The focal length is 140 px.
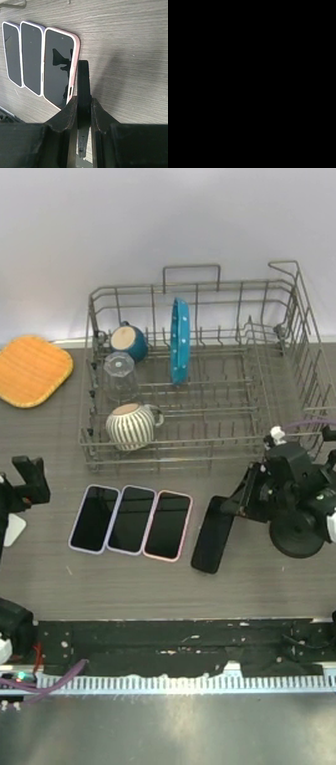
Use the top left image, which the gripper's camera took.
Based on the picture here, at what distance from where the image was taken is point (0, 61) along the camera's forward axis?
41.5cm

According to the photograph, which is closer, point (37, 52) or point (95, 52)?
point (95, 52)

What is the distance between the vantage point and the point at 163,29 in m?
0.146

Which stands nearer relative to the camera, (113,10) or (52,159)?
(52,159)

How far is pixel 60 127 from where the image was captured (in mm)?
70

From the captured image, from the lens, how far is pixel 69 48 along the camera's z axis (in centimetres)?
22.1

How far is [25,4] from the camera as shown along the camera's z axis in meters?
0.271

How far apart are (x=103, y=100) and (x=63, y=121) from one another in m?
0.147

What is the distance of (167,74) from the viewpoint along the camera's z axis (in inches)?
6.16

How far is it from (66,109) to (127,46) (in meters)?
0.118

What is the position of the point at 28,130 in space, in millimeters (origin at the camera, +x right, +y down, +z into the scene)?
(-13, 11, 33)

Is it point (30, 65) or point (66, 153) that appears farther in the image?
point (30, 65)

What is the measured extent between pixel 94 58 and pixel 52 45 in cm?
8.1

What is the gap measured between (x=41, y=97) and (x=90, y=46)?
19.3 cm

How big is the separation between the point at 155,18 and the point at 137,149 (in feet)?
0.521

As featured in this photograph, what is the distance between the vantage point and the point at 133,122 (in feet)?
0.662

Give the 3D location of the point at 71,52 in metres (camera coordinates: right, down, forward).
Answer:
(-0.020, -0.050, 0.221)

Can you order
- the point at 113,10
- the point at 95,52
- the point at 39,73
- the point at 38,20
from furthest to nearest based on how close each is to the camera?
the point at 39,73
the point at 38,20
the point at 95,52
the point at 113,10

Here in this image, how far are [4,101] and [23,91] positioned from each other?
0.535 ft

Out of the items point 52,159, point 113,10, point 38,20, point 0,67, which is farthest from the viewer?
point 0,67

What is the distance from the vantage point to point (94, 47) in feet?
0.673

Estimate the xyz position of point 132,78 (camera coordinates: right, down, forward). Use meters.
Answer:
(0.063, -0.007, 0.184)

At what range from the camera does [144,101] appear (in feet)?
0.598
